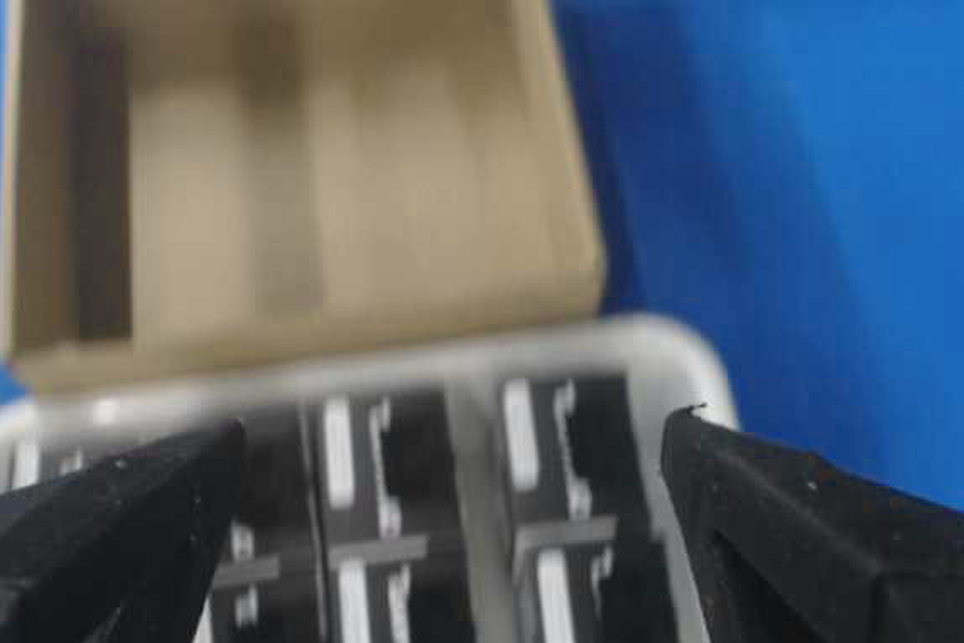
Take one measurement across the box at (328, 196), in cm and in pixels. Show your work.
Real size: about 22.3 cm
Endpoints: (2, 196), (590, 196)
Size in pixels = 590 - 2 = 588 px
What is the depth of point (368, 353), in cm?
42.0
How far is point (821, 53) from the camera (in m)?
0.508
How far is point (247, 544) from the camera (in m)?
0.369
